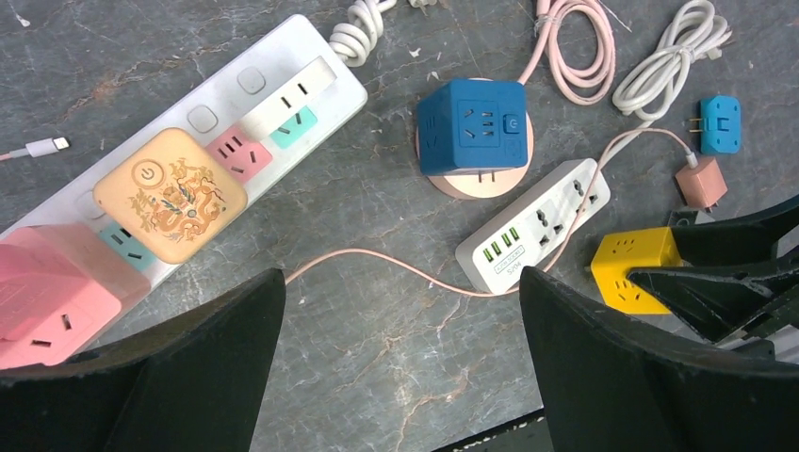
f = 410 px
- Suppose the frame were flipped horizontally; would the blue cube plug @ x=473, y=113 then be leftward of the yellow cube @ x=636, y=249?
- no
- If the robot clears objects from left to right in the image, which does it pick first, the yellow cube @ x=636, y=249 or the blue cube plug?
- the blue cube plug
